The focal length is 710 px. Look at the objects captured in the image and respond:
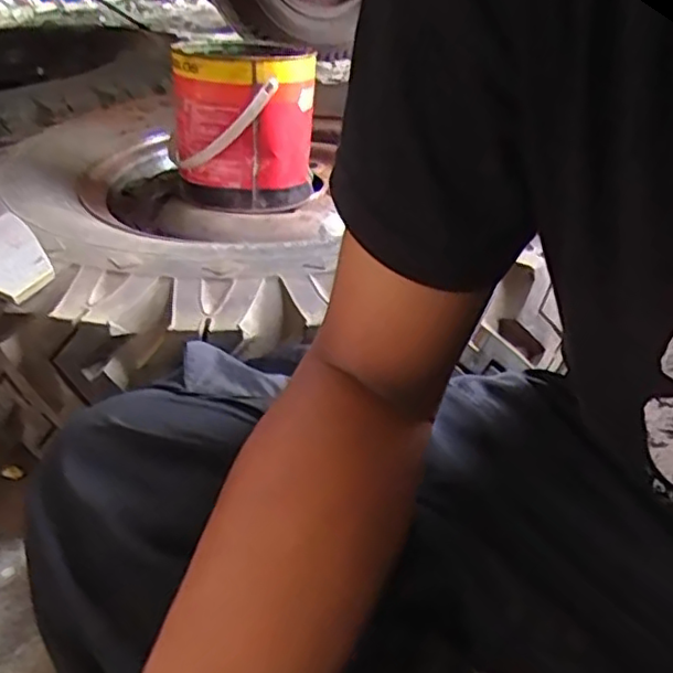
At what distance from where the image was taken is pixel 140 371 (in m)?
0.53

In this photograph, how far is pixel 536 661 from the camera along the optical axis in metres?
0.36

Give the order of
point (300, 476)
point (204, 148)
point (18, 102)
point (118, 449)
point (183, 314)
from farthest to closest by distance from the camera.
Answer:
point (18, 102)
point (204, 148)
point (183, 314)
point (118, 449)
point (300, 476)

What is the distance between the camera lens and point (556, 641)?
368 mm

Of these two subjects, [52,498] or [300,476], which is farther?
[52,498]

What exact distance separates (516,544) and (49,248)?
0.45 metres

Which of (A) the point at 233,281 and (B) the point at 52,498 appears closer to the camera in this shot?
(B) the point at 52,498

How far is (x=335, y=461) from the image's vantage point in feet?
1.08

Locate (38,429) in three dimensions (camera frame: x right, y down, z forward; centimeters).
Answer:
(-25.8, 8.1, 61.4)

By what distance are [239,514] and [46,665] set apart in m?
0.31

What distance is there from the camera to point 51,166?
788 mm

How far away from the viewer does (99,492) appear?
363 mm

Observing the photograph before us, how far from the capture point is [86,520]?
36.2 centimetres

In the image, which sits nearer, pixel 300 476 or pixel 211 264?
pixel 300 476

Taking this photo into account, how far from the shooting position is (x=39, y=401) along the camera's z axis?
593 millimetres

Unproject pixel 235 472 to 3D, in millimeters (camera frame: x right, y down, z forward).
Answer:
(-50, 67, 350)

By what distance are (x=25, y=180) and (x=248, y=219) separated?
0.23 m

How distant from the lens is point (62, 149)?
2.764 feet

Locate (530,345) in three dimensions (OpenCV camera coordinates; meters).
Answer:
(0.168, 0.008, 0.613)

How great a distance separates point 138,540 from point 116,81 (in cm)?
95.7

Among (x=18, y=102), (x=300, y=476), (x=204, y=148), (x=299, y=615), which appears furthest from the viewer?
(x=18, y=102)

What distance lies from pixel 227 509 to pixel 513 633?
0.16 m

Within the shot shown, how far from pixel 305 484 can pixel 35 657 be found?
33.8 centimetres
